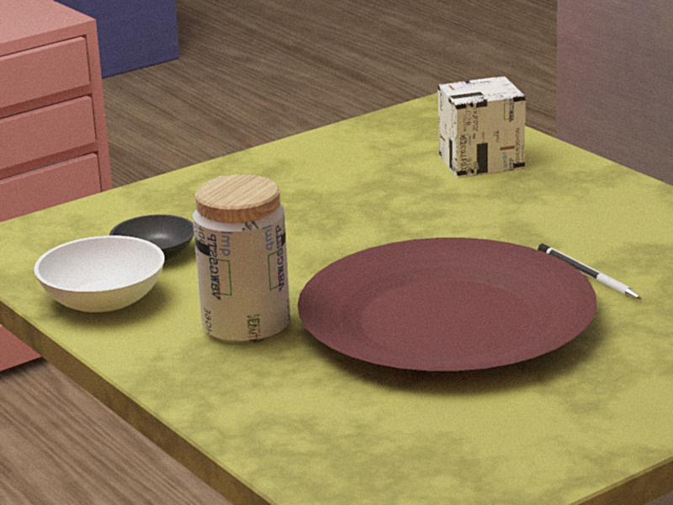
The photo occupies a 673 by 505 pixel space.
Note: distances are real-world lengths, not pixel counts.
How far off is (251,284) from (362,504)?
0.262m

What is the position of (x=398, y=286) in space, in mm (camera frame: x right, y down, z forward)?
(53, 29, 1601)

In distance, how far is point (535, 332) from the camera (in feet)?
4.950

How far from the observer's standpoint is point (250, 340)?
1.519 meters

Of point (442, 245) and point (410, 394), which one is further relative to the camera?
point (442, 245)

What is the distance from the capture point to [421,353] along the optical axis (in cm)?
149.1

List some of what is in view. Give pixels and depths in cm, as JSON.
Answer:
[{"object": "box", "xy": [481, 126], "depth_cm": 180.7}, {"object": "jar", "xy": [241, 258], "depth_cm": 148.8}]

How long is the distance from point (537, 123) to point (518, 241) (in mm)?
2021

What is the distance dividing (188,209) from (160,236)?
7.5cm

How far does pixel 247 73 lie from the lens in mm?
4013

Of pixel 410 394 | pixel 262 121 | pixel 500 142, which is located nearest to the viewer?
pixel 410 394

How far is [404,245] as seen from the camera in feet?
5.383

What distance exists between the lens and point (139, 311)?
1.587 m

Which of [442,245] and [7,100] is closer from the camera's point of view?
[442,245]

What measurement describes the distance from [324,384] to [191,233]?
283 millimetres

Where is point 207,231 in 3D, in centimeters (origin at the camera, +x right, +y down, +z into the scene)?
(-10.3, -1.7, 148.7)

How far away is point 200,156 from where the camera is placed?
3589mm

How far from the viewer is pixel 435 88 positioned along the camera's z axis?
12.732 feet
